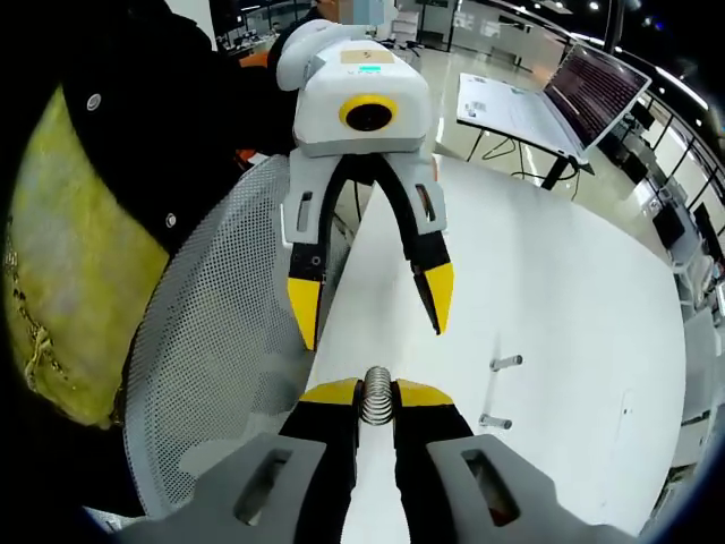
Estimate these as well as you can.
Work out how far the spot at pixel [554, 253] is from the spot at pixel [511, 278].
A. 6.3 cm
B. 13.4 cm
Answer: B
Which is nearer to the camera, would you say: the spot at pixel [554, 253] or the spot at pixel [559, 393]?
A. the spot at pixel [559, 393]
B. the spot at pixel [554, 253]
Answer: A
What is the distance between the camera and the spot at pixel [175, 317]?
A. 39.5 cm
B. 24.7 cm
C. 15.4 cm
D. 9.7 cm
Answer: C
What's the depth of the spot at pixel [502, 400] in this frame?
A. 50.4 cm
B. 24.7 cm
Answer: B
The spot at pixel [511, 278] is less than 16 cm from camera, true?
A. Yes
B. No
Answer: B
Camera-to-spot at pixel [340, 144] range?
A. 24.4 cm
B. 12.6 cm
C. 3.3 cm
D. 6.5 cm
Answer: B
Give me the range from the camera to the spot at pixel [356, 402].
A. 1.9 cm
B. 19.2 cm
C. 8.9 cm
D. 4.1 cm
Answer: C
